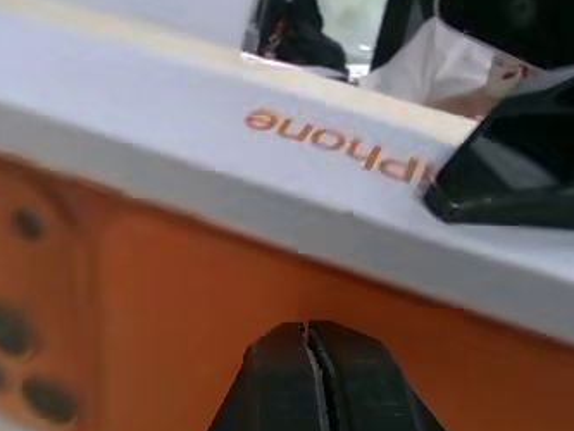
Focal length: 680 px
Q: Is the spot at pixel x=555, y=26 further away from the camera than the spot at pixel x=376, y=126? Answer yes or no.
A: yes
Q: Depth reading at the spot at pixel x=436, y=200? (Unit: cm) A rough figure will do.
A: approx. 10 cm
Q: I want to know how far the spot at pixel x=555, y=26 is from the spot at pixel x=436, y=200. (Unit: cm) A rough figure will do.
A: approx. 10 cm
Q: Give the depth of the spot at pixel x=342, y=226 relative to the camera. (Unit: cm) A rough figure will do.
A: approx. 10 cm
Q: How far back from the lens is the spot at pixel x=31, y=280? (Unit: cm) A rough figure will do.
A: approx. 12 cm
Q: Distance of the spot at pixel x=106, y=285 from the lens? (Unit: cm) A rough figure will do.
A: approx. 12 cm
